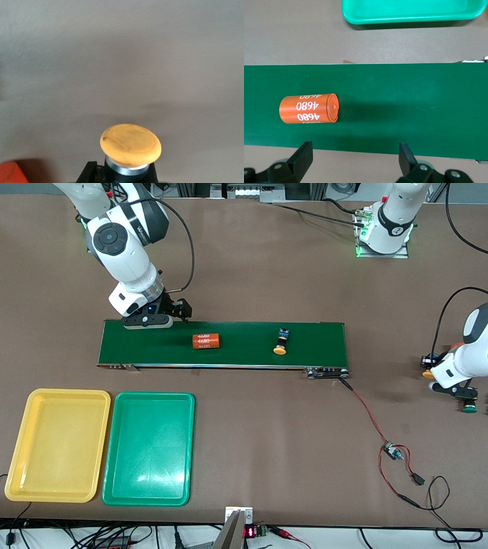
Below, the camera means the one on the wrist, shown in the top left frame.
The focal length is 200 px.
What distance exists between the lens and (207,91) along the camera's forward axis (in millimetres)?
165

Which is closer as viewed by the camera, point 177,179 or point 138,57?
point 138,57

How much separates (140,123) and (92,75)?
0.194ft

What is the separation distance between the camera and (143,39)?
6.11 inches

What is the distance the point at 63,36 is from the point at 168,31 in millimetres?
81

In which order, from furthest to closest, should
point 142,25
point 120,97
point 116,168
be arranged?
point 120,97 > point 142,25 > point 116,168

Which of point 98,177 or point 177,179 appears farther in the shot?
point 177,179

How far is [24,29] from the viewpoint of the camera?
0.526 feet

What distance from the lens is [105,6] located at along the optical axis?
0.490 feet

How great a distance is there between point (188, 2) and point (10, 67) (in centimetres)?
15.0

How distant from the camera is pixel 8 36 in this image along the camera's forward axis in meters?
0.16

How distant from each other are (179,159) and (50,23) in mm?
164

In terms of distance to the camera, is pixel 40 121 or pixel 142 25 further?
pixel 40 121

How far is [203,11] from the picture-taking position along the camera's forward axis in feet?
0.47

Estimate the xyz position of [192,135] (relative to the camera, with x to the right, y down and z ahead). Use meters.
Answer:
(0.064, 0.041, 0.182)

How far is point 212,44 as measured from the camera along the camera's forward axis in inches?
5.98

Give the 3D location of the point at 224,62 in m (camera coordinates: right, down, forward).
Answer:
(0.081, -0.023, 0.156)

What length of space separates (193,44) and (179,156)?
10.5cm

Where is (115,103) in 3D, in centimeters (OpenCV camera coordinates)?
(-0.5, 1.1, 17.6)

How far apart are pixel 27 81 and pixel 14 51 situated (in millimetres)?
26

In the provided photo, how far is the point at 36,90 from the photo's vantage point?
179 millimetres

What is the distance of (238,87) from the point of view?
16.2 cm

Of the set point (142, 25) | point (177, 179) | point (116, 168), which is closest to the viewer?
point (116, 168)
